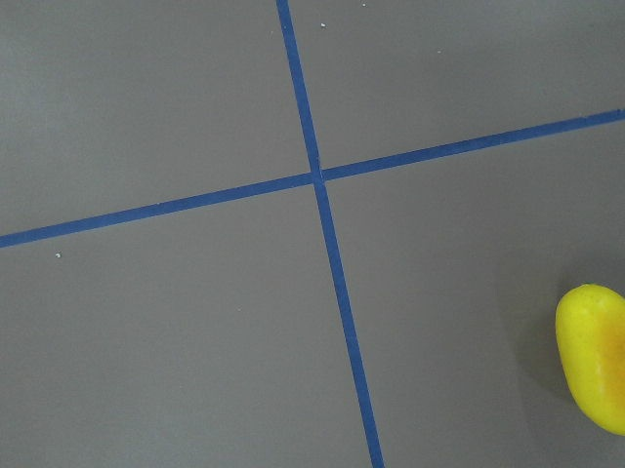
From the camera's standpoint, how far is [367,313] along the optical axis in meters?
0.385

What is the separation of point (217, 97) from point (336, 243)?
0.162 m

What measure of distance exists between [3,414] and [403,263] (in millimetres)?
366

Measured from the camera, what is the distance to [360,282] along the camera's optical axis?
0.386 metres

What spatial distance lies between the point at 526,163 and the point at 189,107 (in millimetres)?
293

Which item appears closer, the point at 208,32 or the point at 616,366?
the point at 616,366

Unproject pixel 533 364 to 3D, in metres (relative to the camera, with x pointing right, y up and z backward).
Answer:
(0.187, -0.108, -0.382)

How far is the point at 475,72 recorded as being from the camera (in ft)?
1.277

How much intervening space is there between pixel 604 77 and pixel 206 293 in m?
0.389

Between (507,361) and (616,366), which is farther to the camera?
(507,361)

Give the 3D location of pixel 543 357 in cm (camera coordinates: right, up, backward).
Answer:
(19.5, -10.3, -38.2)

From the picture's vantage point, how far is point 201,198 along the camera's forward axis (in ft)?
1.274

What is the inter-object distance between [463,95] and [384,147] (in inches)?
3.22

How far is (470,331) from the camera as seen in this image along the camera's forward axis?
384 millimetres

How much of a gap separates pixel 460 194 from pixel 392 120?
0.283 ft

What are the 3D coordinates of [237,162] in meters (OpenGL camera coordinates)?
(-0.064, 0.063, -0.389)

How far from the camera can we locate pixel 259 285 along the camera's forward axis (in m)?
0.386

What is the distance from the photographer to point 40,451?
0.384m

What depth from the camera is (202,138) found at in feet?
1.278

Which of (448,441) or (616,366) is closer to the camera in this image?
(616,366)

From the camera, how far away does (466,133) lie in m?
0.388
